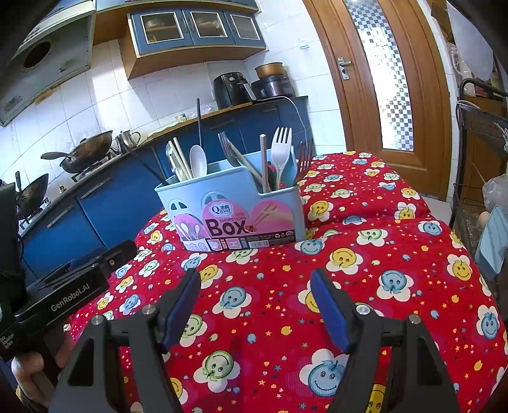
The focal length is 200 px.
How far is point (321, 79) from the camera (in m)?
1.127
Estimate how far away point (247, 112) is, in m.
0.979
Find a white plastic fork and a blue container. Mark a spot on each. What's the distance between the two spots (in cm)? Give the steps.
White plastic fork: at (281, 142), depth ≈ 23.5 cm
Blue container: at (217, 211), depth ≈ 23.2 cm
Offset in the image plane ≈ 11.9 cm
Depth offset = 23.5 − 23.2 = 0.3 cm
Total distance = √(offset in the image plane² + depth offset²) = √(11.9² + 0.3²) = 11.9 cm
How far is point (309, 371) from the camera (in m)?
0.106
